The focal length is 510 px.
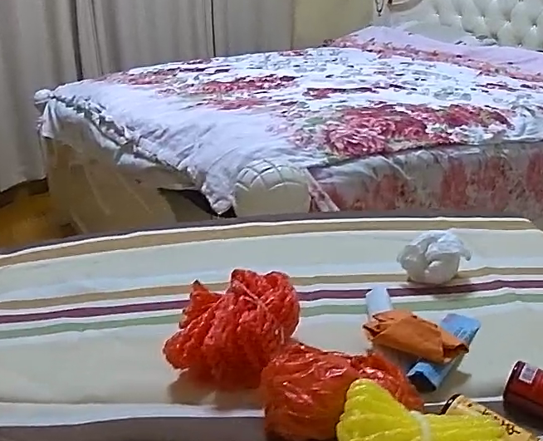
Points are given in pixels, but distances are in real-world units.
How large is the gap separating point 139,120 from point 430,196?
55.1cm

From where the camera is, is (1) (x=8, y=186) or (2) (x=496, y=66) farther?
(1) (x=8, y=186)

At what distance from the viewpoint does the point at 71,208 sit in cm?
196.2

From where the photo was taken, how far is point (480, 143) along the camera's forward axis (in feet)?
2.819

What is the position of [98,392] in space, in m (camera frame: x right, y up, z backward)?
(-0.101, -0.095, -0.269)

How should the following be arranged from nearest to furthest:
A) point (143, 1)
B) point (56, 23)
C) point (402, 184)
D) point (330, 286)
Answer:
point (330, 286) → point (402, 184) → point (56, 23) → point (143, 1)

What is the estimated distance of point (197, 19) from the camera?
2889 mm

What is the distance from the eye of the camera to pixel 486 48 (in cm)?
193.6

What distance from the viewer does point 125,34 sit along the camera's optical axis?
2.685 m

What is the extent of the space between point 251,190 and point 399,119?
36.6cm

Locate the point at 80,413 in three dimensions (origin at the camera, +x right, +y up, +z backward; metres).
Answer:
(-0.107, -0.101, -0.253)

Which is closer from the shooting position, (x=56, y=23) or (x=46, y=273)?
(x=46, y=273)

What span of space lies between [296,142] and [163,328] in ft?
1.435

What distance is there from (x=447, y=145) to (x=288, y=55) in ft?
4.751

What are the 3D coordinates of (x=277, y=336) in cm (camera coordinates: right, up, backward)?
(0.3, -6.2, -26.7)

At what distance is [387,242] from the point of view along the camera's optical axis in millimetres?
423

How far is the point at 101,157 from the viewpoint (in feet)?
3.728

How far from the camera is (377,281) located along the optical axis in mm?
365

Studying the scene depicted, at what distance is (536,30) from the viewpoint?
2047mm

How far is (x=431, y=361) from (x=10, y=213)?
271.3cm

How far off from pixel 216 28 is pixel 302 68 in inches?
62.71

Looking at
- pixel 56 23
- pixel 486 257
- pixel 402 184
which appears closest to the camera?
pixel 486 257

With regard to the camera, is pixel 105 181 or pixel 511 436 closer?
pixel 511 436
